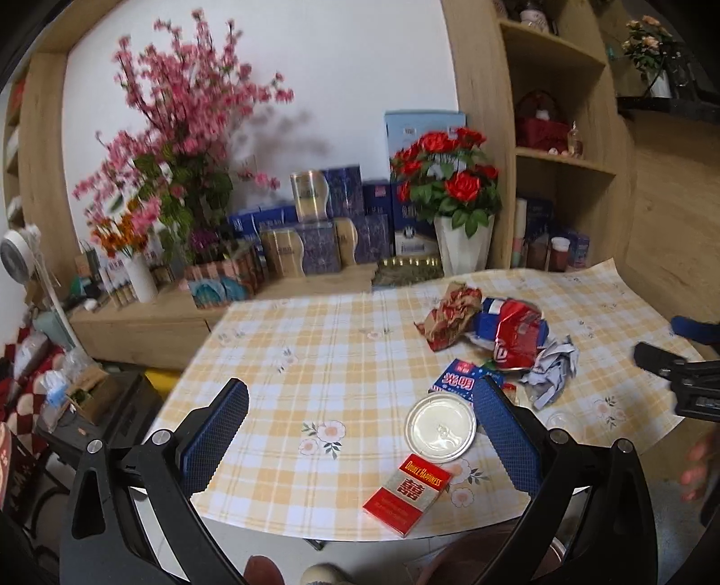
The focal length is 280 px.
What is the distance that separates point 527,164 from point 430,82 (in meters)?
0.470

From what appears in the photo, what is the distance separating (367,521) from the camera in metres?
0.230

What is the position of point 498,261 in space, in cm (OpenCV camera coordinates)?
(39.7, -10.7, 70.8)

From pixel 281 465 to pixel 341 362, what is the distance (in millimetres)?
213

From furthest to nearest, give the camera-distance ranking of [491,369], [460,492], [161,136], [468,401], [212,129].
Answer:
[161,136] > [212,129] > [491,369] > [468,401] > [460,492]

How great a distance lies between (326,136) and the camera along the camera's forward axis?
33.69 inches

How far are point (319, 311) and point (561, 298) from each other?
1.989ft

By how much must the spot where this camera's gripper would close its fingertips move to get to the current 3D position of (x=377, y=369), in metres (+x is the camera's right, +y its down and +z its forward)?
(0.033, 0.081, 0.317)

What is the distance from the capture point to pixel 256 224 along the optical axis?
3.028 feet

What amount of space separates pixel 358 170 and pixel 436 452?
742 millimetres

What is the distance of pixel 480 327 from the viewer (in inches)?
16.67

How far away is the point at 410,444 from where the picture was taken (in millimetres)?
309

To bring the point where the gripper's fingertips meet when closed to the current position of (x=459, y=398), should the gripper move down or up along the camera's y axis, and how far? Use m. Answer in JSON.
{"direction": "down", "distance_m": 0.087}

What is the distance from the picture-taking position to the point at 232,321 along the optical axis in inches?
24.63

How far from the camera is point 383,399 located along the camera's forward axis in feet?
1.280

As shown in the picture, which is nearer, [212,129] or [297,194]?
[212,129]

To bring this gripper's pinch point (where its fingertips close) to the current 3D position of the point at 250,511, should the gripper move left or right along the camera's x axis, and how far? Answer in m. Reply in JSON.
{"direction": "left", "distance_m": 0.127}

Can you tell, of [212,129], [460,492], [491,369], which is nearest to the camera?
[460,492]

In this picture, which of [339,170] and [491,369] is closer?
[491,369]

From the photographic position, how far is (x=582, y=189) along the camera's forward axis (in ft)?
2.236

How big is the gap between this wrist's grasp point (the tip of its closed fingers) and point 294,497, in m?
0.249

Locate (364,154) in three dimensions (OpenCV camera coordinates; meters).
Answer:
(0.022, -0.510, 0.884)

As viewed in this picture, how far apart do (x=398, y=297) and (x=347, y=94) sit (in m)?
0.733

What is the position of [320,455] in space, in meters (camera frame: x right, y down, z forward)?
(-0.049, 0.201, 0.315)

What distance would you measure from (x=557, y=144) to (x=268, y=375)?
1055 mm

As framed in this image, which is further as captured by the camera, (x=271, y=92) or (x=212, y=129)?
(x=271, y=92)

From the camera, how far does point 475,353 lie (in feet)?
1.484
